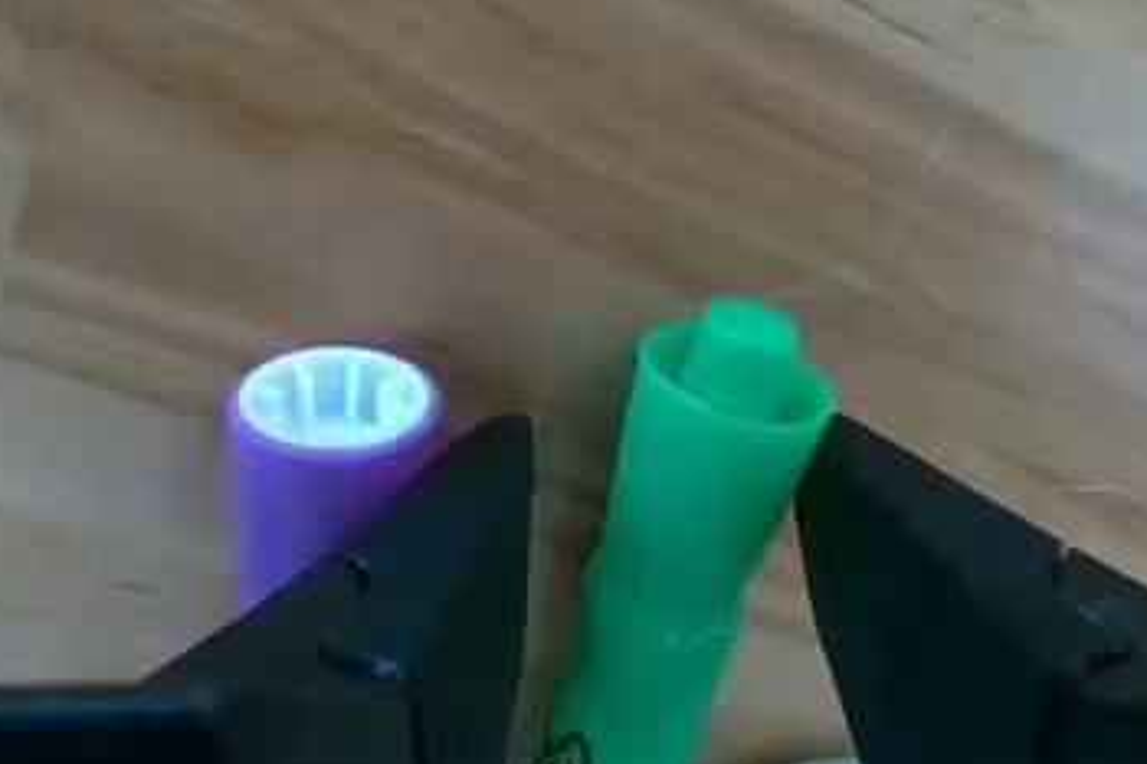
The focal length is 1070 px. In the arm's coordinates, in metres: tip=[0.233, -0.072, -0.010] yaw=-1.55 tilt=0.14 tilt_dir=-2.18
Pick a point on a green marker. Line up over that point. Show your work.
Green marker: pixel (693, 542)
Spot straight below the gripper: (676, 458)
Gap right in the picture ~ 0.000 m
Gap up in the picture ~ -0.002 m
Picture right, in the arm's axes = (cos(yaw), sin(yaw)) = (cos(-1.55), sin(-1.55)) = (0.021, -1.000)
Picture up, in the arm's axes = (-sin(yaw), cos(yaw)) = (1.000, 0.021)
Move = gap right * picture right + gap up * picture up = 0.000 * (0.021, -1.000) + (-0.002) * (1.000, 0.021) = (-0.002, 0.000) m
New position = tip + move = (0.233, -0.072) + (-0.002, 0.000) = (0.231, -0.072) m
Length of the move = sqrt((-0.002)**2 + 0.000**2) = 0.002 m
Already lined up (within 0.02 m)? 0.002 < 0.02, so yes
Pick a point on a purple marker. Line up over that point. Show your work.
Purple marker: pixel (322, 444)
Spot straight below the gripper: (676, 458)
Gap right in the picture ~ -0.034 m
Gap up in the picture ~ 0.010 m
Picture right, in the arm's axes = (cos(yaw), sin(yaw)) = (cos(-1.55), sin(-1.55)) = (0.021, -1.000)
Picture up, in the arm's axes = (-sin(yaw), cos(yaw)) = (1.000, 0.021)
Move = gap right * picture right + gap up * picture up = -0.034 * (0.021, -1.000) + 0.010 * (1.000, 0.021) = (0.009, 0.034) m
New position = tip + move = (0.233, -0.072) + (0.009, 0.034) = (0.242, -0.038) m
Length of the move = sqrt(0.009**2 + 0.034**2) = 0.035 m
Already lined up (within 0.02 m)? 0.035 >= 0.02, so no
